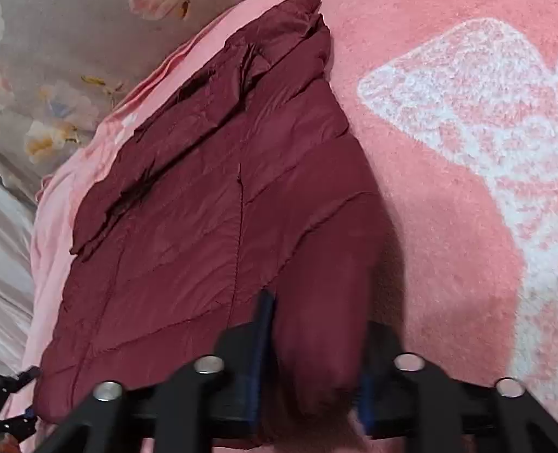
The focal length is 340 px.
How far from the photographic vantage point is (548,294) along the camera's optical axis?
0.258 ft

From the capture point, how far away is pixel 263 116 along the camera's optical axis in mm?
230

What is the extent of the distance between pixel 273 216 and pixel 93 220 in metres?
0.37

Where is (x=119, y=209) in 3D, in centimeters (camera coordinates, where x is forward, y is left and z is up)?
(37.9, 19.5, 1.9)

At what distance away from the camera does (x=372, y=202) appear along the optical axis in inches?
4.91

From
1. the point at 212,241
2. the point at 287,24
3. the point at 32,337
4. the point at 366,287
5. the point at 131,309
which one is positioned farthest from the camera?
the point at 32,337

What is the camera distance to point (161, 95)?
65.5 centimetres

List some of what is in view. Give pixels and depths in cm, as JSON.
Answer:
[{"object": "pink blanket", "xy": [523, 178], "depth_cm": 10.2}, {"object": "jacket", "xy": [207, 206], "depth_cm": 22.6}]

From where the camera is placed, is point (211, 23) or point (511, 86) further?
point (211, 23)

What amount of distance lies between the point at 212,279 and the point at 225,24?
0.58 meters

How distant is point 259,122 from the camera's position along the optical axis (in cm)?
23.1

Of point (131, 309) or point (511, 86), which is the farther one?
point (131, 309)

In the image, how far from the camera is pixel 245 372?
0.08 meters

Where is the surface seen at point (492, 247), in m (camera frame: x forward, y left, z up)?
(0.101, -0.074, -0.008)

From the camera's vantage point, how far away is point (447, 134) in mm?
138

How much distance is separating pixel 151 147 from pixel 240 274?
274 mm

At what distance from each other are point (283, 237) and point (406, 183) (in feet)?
0.20

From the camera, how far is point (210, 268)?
0.597ft
